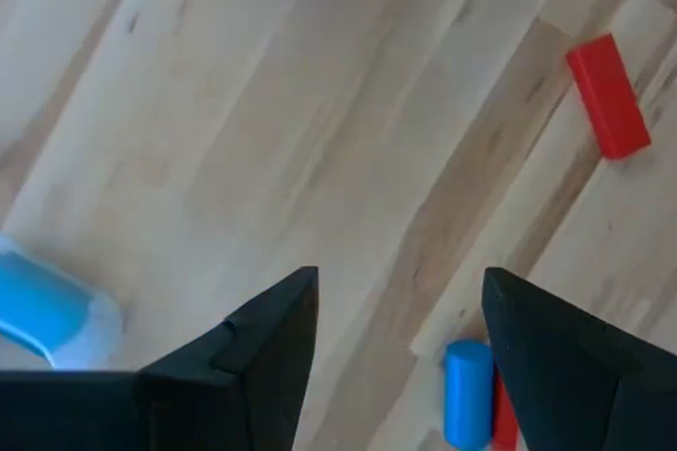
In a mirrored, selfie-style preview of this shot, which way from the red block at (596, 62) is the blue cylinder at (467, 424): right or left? right
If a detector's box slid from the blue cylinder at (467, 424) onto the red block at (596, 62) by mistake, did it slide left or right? right
